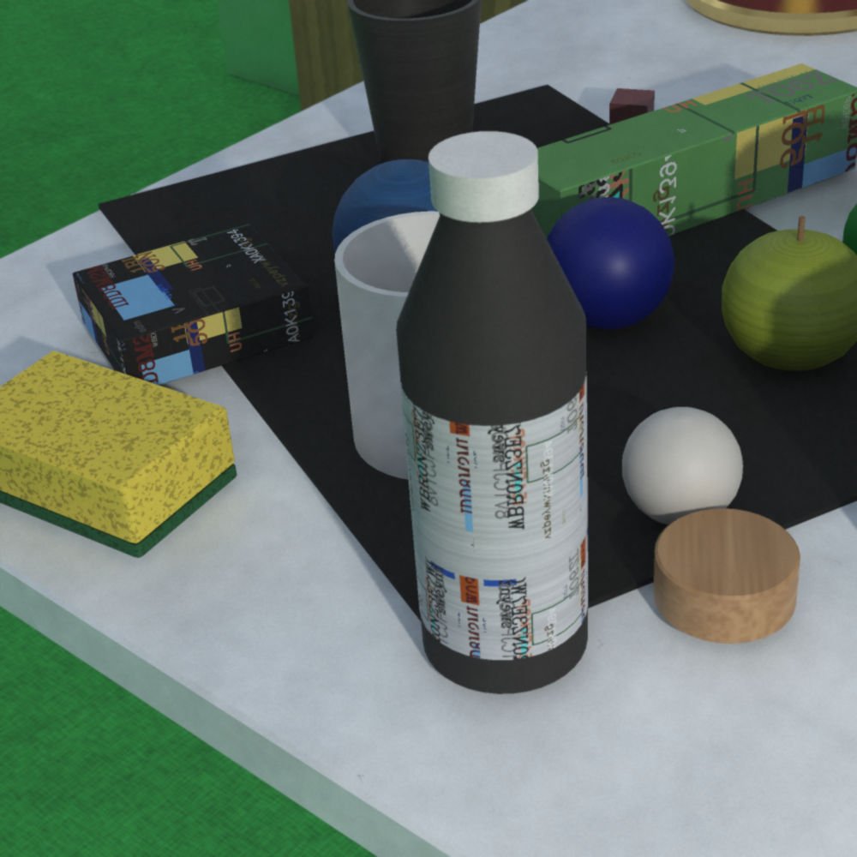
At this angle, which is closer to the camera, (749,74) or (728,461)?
(728,461)

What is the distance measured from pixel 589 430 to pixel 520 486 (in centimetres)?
17.0

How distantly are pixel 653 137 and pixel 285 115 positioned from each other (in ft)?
7.257

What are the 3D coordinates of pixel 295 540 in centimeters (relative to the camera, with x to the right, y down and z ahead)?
(-5.0, 4.2, 59.1)

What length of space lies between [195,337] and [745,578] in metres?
0.269

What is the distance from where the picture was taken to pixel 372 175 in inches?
27.10

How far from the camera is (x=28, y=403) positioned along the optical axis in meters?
0.617

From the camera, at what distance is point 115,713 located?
164.9 cm

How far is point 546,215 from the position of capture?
28.68 inches

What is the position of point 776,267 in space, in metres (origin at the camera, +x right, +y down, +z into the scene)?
(0.137, -0.063, 0.628)

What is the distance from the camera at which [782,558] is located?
1.734 feet

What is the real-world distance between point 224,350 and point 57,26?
9.387 ft

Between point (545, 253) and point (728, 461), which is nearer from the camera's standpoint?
point (545, 253)

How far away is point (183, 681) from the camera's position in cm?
53.4

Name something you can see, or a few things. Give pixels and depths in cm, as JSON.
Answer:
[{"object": "bottle", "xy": [495, 427], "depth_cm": 45.4}, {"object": "cylinder", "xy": [726, 575], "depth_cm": 52.3}]

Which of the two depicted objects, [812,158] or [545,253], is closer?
[545,253]

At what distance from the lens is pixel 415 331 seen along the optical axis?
45.3 cm

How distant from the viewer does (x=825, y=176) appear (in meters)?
0.796
